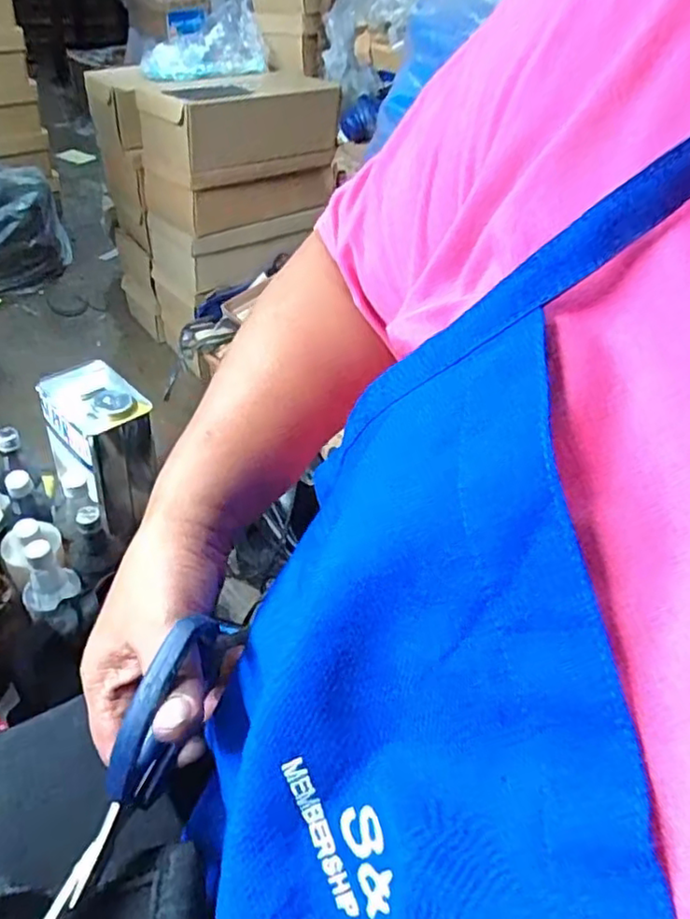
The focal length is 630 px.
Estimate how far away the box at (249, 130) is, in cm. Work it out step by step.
Opposite edges: (140, 133), (338, 120)
Real span: about 35.8 cm
Apparent span = sqrt((338 - 140)^2 + (133 - 120)^2) = 198 px
Depth = focal length * real span / apparent span = 630 * 35.8 / 198 = 113.9 cm
